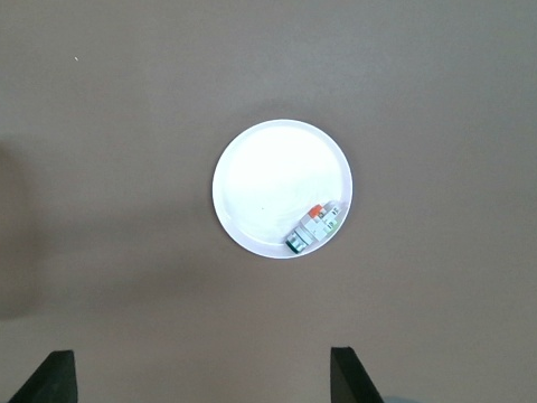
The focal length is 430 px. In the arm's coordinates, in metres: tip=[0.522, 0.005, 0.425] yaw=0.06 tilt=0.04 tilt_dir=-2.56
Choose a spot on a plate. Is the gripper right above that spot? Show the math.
Plate: at (282, 168)
Spot straight below the gripper: (232, 199)
Offset right in the picture: about 0.068 m
Offset up in the picture: about 0.042 m
Picture right, in the arm's axes = (cos(yaw), sin(yaw)) = (cos(0.06), sin(0.06)) = (0.998, 0.060)
Picture up, in the arm's axes = (-sin(yaw), cos(yaw)) = (-0.060, 0.998)
Move = offset right * picture right + offset up * picture up = 0.068 * (0.998, 0.060) + 0.042 * (-0.060, 0.998) = (0.065, 0.046) m
Target = tip + move = (0.522, 0.005) + (0.065, 0.046) = (0.587, 0.051) m
Distance to move = sqrt(0.065^2 + 0.046^2) = 0.080 m
Lined up (within 0.02 m)? 0.080 >= 0.02, so no
